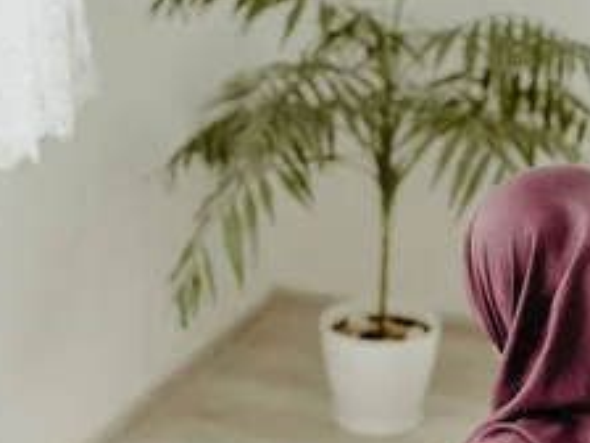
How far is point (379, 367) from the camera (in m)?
3.232
